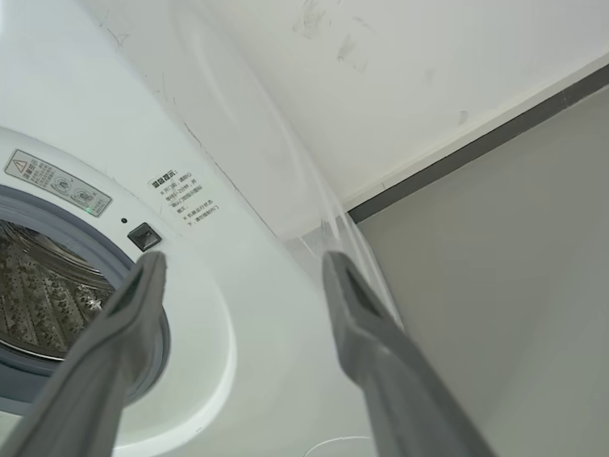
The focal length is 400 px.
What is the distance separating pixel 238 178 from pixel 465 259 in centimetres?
60.0

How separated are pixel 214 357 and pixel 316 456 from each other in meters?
0.21

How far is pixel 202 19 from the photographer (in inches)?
22.30

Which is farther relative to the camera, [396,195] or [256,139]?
[396,195]

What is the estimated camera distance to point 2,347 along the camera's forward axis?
50.1 cm

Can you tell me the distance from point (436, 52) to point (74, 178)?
77.5cm

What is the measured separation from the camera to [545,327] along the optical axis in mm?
620

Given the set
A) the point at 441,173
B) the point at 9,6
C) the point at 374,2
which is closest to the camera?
the point at 9,6

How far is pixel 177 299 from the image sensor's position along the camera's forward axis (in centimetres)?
37.5

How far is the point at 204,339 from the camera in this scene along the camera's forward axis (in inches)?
16.04

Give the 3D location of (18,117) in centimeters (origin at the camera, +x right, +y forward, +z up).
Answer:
(-19.8, 24.8, 7.8)

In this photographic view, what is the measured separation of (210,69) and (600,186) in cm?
68.8

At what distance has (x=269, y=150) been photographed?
19.27 inches

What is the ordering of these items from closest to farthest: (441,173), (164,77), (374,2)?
1. (164,77)
2. (374,2)
3. (441,173)

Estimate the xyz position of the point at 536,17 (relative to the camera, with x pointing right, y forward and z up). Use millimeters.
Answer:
(439, 831, 402)

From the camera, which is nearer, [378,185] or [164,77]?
[164,77]

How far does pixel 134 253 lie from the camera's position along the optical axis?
34.3cm

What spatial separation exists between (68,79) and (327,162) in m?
0.75

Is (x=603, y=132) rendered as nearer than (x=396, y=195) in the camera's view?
Yes

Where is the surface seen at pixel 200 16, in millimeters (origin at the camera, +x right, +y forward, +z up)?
(-152, 570, 311)

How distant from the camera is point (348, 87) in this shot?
2.875ft

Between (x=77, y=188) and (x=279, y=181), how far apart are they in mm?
217

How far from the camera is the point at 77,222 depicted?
32.1 cm
